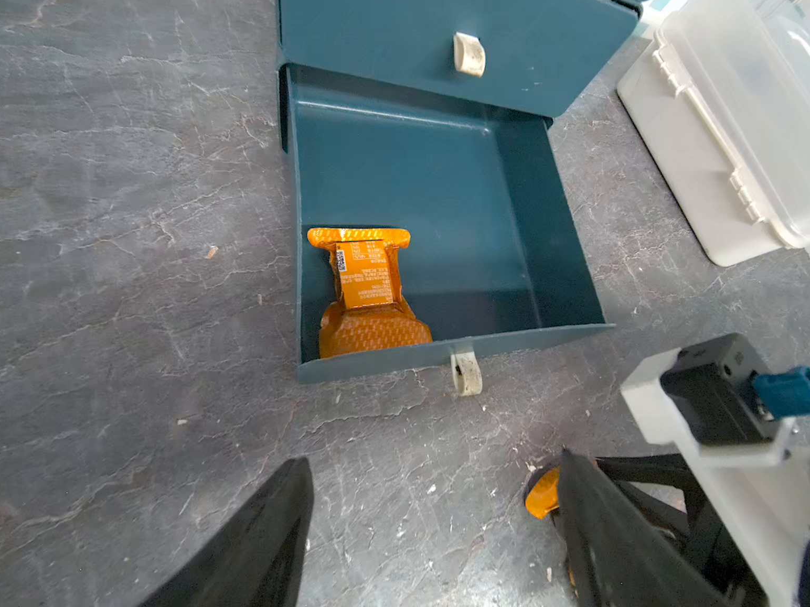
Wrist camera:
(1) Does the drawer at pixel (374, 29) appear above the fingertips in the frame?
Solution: Yes.
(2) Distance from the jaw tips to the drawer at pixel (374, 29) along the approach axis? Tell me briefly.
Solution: 14.6 centimetres in the pointing direction.
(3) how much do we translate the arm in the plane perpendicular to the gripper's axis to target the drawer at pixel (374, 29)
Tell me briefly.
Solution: 2.7 centimetres left and 11.5 centimetres up.
